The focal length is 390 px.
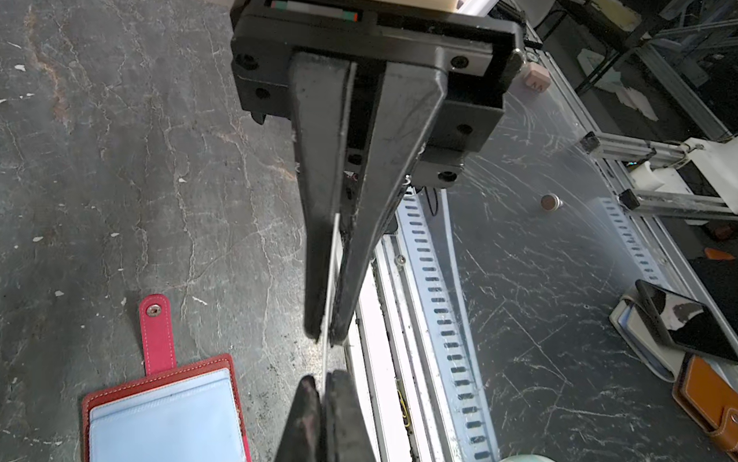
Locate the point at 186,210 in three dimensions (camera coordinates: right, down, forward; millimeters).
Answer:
(-181, -19, 364)

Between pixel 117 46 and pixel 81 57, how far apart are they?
4.4 cm

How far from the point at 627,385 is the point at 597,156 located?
1.260 ft

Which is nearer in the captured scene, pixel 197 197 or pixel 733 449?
pixel 197 197

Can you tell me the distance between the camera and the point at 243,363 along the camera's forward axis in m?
0.328

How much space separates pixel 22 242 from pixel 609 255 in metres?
0.693

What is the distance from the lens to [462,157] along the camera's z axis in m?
0.165

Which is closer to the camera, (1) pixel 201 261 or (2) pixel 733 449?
(1) pixel 201 261

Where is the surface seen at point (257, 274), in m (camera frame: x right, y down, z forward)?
(-0.108, 0.037, 0.367)

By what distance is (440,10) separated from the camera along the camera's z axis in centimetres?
13.0

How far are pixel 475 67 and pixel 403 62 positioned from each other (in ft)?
0.100

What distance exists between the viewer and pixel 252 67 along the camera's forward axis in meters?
0.126

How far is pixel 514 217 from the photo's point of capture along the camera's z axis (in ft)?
1.832

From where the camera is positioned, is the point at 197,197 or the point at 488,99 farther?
the point at 197,197

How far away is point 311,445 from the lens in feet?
0.246

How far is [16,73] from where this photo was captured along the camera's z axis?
349 millimetres

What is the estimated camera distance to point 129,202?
1.129 feet

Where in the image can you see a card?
[323, 356]
